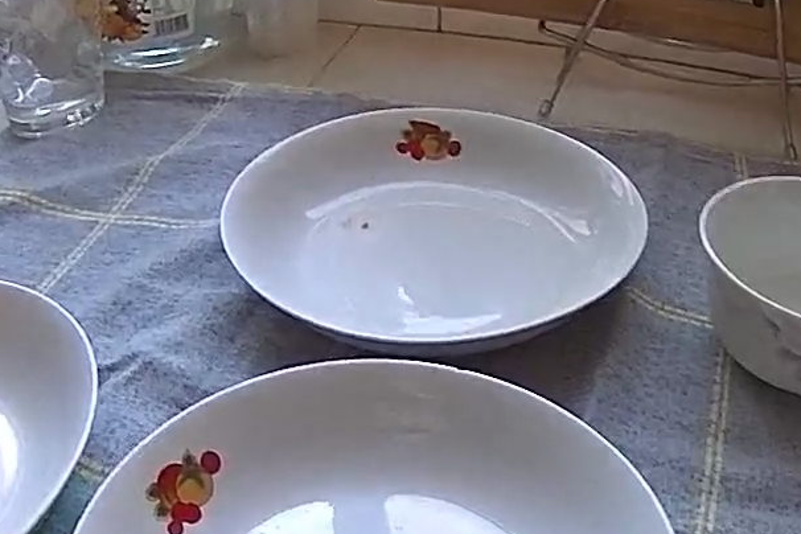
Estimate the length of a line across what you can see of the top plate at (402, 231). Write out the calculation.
Real span ≈ 17.9 cm
Edge pixels: (221, 231), (645, 231)
Apparent span = 645 - 221 = 424 px
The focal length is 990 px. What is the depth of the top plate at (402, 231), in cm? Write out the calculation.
Distance = focal length × real span / apparent span = 990 × 17.9 / 424 = 41.8 cm
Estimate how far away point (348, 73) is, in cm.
58.3
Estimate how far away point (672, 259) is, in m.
0.451
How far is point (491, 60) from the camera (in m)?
0.607
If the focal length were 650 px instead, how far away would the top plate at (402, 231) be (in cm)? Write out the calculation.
Distance = focal length × real span / apparent span = 650 × 17.9 / 424 = 27.4 cm
